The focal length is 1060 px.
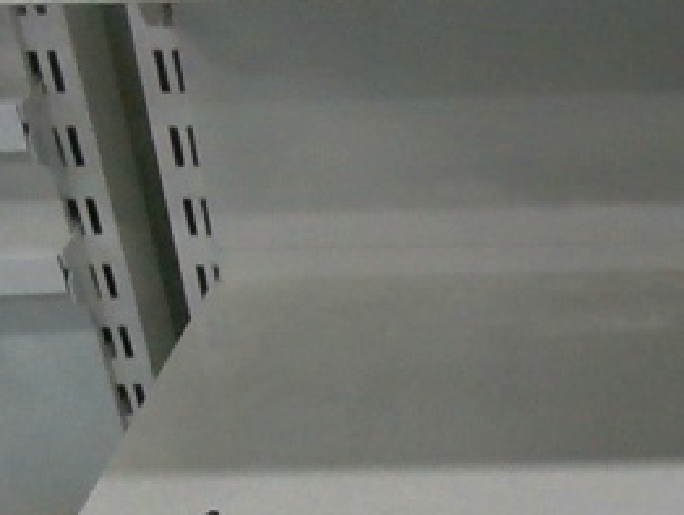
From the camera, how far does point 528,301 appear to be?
65.0 centimetres

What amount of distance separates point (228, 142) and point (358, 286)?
121mm

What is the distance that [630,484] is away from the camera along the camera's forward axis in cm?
48.5

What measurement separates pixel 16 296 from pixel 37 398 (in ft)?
0.271

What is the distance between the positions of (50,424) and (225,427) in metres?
0.277

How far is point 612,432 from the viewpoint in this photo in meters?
0.524

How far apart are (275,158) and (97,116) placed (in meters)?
0.109

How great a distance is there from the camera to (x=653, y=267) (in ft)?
2.197

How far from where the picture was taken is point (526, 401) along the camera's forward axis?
56.3cm

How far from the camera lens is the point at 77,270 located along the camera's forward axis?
74.7 centimetres

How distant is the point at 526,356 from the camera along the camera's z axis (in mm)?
600

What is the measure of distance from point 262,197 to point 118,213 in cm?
9.4

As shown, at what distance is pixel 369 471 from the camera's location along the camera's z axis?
52.9cm

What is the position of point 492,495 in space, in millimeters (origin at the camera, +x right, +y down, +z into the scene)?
(71, 113, 496)

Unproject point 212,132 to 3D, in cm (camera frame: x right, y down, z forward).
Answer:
(-7.7, -7.8, 69.5)

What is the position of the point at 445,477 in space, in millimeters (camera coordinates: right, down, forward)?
(50, 108, 514)

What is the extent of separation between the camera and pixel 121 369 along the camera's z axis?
79.0 cm
